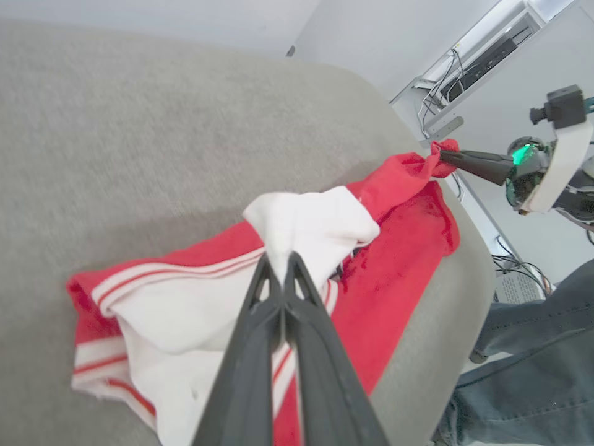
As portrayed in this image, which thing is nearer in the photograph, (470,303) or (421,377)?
(421,377)

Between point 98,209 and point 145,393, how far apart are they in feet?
0.381

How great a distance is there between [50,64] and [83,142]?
0.084 meters

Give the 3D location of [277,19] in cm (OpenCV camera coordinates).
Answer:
(-3.4, -35.3, 51.2)

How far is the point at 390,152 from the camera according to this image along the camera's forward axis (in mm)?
448

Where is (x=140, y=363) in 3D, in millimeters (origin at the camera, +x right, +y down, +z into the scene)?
(-78, 70, 150)

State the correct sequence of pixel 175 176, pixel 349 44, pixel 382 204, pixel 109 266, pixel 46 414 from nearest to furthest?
1. pixel 46 414
2. pixel 109 266
3. pixel 175 176
4. pixel 382 204
5. pixel 349 44

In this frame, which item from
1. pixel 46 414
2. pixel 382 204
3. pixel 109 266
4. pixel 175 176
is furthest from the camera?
pixel 382 204

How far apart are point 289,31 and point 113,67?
39.5cm

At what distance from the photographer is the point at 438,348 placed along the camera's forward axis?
321 mm

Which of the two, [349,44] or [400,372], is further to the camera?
[349,44]

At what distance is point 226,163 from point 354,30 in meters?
0.544

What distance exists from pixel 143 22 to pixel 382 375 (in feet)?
1.688

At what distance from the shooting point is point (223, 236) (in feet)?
0.722

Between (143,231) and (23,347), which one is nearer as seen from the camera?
(23,347)

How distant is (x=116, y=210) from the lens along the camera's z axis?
0.199 metres

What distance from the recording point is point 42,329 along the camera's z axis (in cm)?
15.1

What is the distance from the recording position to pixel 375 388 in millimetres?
252

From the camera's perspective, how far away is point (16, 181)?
0.176 m

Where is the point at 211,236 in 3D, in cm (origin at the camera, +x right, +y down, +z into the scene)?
(-6.4, 1.0, 22.6)

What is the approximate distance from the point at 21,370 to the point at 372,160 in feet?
1.282

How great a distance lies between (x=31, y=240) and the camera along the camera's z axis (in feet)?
0.544

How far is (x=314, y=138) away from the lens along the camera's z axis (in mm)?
361
